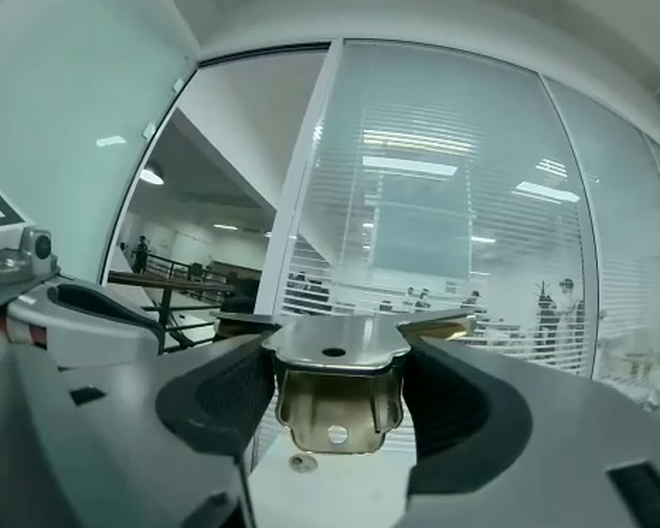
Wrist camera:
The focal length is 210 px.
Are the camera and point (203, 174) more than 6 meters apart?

nope

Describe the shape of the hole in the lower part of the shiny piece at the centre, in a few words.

Round

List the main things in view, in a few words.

Gripper, metal piece, glass partition, blinds, ceiling lights, railing, people

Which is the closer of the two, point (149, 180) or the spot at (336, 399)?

The spot at (336, 399) sits closer.

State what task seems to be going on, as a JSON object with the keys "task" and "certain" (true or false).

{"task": "holding or moving a metal piece with the gripper", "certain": false}

